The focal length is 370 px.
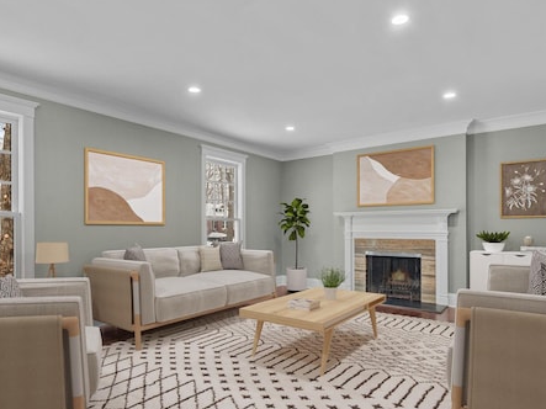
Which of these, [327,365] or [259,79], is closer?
[327,365]

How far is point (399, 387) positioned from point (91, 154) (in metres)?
3.97

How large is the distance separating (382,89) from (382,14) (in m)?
1.45

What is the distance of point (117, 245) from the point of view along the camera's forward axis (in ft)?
14.8

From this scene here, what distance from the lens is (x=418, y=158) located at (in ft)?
18.1

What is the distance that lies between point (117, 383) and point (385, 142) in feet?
16.1

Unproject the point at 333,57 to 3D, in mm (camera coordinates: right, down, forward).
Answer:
(527, -1275, 3283)

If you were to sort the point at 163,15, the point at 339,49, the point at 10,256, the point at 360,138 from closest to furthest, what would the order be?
1. the point at 163,15
2. the point at 339,49
3. the point at 10,256
4. the point at 360,138

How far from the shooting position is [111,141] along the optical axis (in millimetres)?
4523

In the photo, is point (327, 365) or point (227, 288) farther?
point (227, 288)

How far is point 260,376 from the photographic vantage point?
2.65 metres

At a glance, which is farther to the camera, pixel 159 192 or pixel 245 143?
pixel 245 143

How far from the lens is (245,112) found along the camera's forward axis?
4801 mm

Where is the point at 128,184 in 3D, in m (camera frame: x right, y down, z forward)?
(-1.82, -0.25, 4.66)

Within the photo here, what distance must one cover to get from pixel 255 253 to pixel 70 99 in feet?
9.46

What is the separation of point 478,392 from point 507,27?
8.41ft

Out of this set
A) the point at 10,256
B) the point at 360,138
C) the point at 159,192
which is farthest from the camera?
the point at 360,138

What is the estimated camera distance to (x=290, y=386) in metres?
2.48

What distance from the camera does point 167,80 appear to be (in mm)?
3791

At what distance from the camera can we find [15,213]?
371 cm

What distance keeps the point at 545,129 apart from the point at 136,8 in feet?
16.1

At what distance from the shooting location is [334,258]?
20.9ft

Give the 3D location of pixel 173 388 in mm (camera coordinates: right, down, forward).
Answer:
(-687, 1271, 2444)
